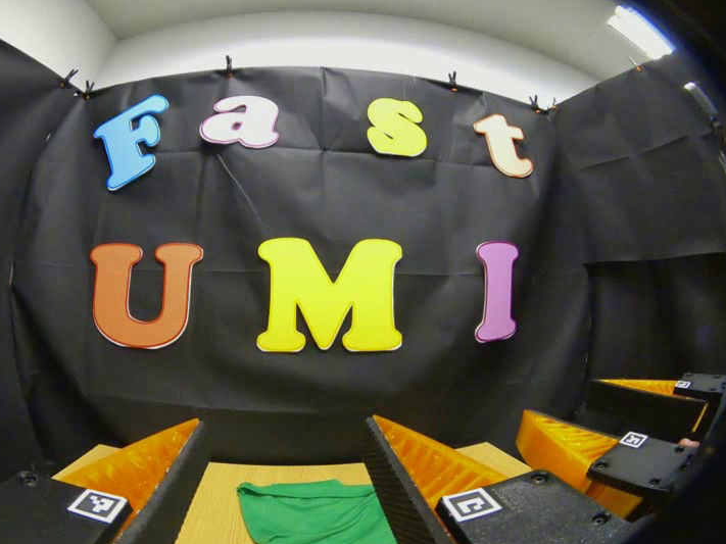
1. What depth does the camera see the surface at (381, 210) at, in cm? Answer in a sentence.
In this image, the depth of the surface at (381, 210) is roughly 80.8 cm.
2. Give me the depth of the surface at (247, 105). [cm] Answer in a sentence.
The distance from the camera to the surface at (247, 105) is 81.6 cm.
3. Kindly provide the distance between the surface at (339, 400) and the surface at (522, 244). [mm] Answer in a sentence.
The segment joining the surface at (339, 400) and the surface at (522, 244) has a length of 679 mm.
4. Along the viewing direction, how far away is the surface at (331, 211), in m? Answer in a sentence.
From the lens, the surface at (331, 211) is about 0.777 m away.
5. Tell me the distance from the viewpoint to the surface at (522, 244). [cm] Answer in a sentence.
From the viewpoint of this photo, the surface at (522, 244) is 85.7 cm away.
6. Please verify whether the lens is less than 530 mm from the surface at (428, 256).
No.
